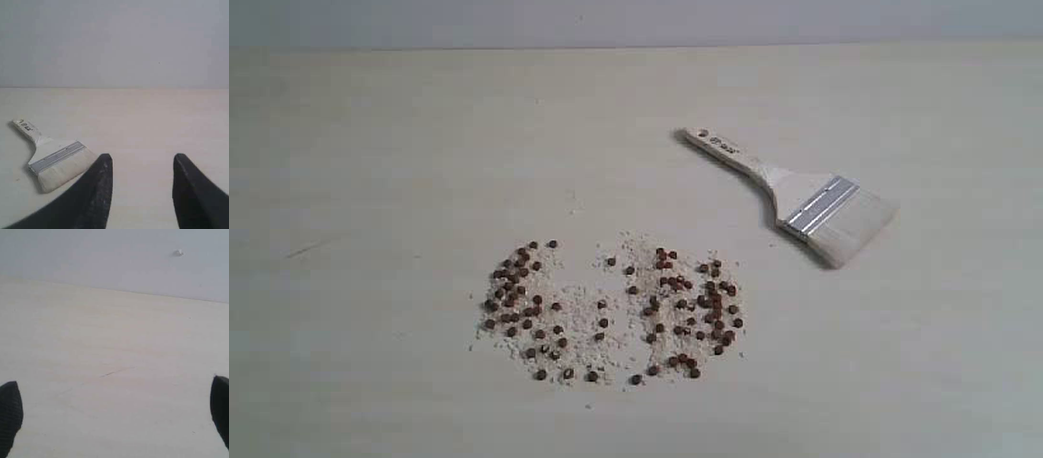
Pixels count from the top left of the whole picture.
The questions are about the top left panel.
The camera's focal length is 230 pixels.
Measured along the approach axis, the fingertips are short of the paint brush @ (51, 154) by 10.4 in.
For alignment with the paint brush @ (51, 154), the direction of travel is left.
